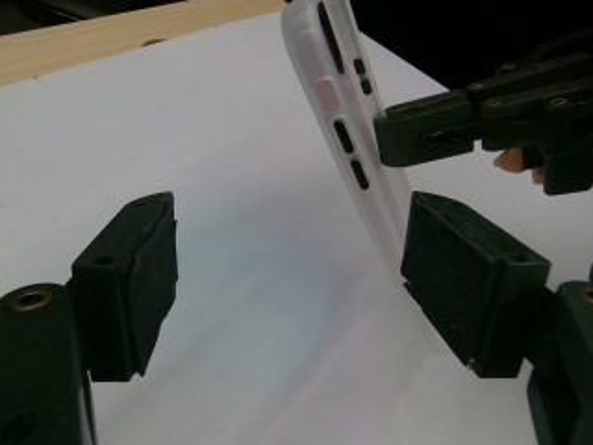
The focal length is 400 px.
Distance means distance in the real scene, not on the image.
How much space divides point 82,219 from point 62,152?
6.3 cm

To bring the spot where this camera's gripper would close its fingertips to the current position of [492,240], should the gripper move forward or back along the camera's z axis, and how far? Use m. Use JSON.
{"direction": "back", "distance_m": 0.028}

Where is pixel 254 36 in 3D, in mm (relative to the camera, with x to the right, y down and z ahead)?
(-48, -211, 453)

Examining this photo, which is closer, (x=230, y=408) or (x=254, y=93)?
(x=230, y=408)

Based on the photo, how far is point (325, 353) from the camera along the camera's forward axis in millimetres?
246

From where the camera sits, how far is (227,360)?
0.22 meters

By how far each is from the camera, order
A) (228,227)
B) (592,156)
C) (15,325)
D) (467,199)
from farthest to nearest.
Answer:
(467,199)
(228,227)
(592,156)
(15,325)

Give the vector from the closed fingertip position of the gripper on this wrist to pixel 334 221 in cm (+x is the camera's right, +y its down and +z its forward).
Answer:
(2.8, -0.3, 20.3)

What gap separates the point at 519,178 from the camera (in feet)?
1.42

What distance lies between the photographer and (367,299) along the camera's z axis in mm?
280

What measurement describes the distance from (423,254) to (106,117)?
0.961 ft

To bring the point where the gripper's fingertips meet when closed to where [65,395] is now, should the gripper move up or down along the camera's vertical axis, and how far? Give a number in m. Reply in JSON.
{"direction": "down", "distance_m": 0.021}

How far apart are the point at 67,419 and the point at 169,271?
5.0 centimetres

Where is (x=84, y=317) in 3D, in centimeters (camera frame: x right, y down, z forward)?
(-3.9, 1.8, 7.2)

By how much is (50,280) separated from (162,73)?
226mm

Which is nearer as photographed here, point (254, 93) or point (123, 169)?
point (123, 169)

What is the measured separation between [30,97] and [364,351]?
31.1cm

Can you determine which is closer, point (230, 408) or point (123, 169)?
point (230, 408)

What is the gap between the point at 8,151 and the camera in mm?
263

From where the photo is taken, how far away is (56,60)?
36.3 centimetres

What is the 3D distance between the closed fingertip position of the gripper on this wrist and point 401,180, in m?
0.11

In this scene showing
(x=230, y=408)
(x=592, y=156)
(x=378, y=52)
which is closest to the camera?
(x=592, y=156)

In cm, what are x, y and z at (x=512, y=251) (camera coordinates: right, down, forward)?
(4.1, 0.5, 7.9)

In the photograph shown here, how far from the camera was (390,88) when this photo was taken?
1.545 feet

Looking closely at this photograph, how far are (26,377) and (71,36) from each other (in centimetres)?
44.5

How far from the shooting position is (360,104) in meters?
0.18

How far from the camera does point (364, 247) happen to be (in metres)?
0.31
